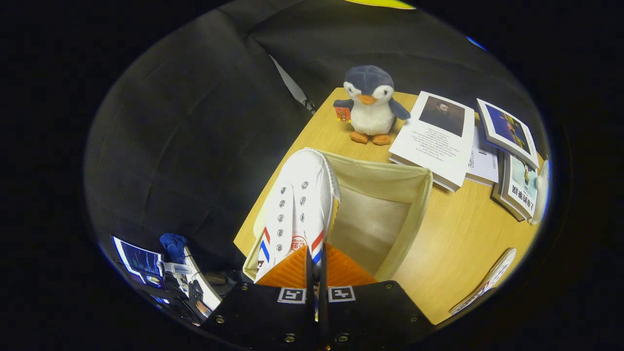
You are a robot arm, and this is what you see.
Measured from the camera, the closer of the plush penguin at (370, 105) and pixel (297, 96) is the plush penguin at (370, 105).
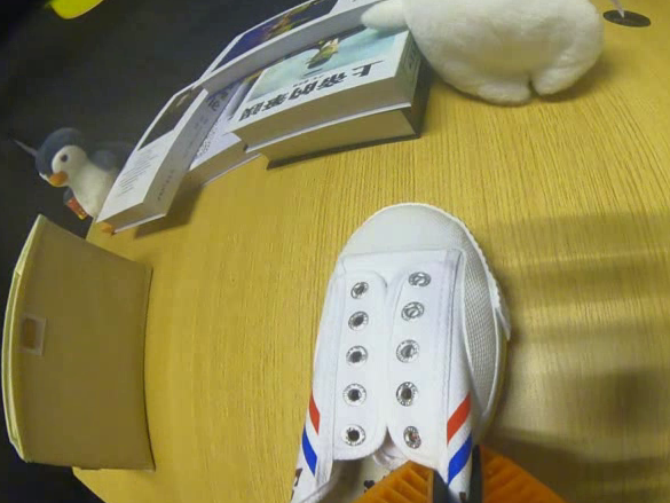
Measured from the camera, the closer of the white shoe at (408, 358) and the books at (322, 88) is the white shoe.
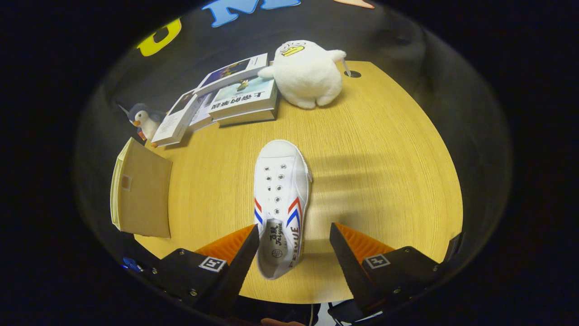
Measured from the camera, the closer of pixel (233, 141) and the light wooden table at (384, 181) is the light wooden table at (384, 181).
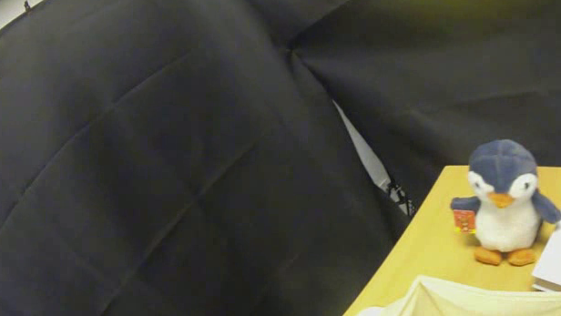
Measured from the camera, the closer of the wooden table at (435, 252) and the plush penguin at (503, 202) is the plush penguin.
